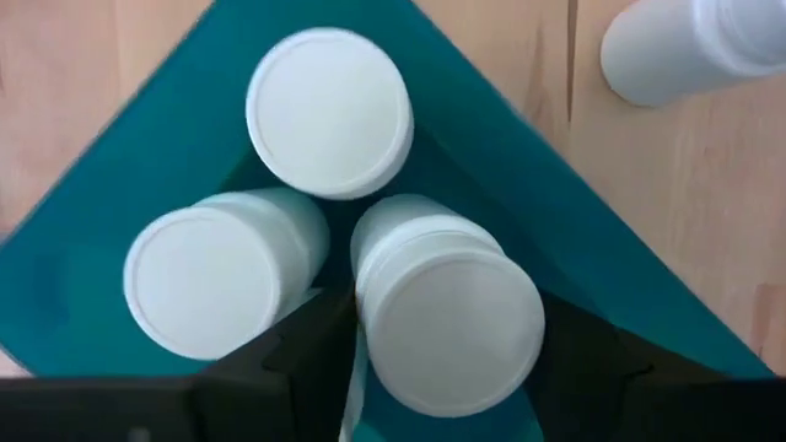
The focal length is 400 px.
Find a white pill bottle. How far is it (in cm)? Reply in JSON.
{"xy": [448, 316], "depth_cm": 7.8}
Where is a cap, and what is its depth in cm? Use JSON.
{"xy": [367, 322], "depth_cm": 8.0}
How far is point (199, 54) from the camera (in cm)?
9.1
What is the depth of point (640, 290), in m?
0.104
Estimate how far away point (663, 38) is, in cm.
12.2
